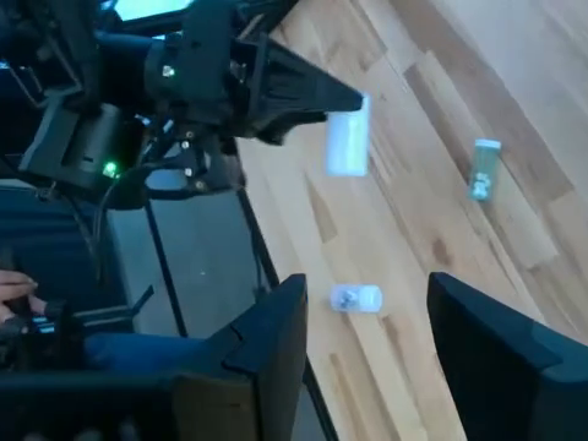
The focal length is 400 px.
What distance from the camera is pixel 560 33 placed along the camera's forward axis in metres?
0.376

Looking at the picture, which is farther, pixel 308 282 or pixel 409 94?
pixel 308 282

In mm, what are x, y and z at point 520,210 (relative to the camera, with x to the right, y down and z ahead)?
(238, -11, 395)

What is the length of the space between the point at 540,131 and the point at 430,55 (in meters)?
0.164

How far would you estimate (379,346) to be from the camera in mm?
497

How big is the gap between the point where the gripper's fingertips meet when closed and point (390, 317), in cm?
40.7

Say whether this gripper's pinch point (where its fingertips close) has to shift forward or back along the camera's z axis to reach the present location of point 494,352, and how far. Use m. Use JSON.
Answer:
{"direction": "back", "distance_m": 0.040}

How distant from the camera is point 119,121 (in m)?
0.259

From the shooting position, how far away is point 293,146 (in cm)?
60.8

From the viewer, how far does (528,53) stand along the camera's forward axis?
1.297 feet

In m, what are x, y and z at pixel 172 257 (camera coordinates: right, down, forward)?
(-0.652, 0.202, 2.230)

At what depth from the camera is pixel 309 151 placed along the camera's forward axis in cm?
58.8

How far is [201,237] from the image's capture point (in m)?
2.132

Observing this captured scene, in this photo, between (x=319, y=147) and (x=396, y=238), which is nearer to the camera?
(x=396, y=238)

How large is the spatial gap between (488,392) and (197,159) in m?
0.216

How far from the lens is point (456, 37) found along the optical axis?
447 millimetres

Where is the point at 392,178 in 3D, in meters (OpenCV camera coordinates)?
(0.126, -0.054, 0.495)

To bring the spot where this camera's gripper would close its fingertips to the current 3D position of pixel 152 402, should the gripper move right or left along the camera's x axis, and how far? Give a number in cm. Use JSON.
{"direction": "left", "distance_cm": 3.5}

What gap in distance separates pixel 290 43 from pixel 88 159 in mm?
459

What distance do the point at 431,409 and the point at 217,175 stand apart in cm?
37.8

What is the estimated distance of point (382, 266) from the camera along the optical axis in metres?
0.499

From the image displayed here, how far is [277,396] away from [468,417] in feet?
0.133

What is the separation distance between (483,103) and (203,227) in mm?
1838

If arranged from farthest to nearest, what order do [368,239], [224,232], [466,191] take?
[224,232], [368,239], [466,191]

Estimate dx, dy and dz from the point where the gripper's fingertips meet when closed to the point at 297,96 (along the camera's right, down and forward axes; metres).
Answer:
(-0.020, -0.099, 0.150)

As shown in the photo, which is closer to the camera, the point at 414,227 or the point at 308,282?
the point at 414,227

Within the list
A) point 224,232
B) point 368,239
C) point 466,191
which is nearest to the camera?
point 466,191
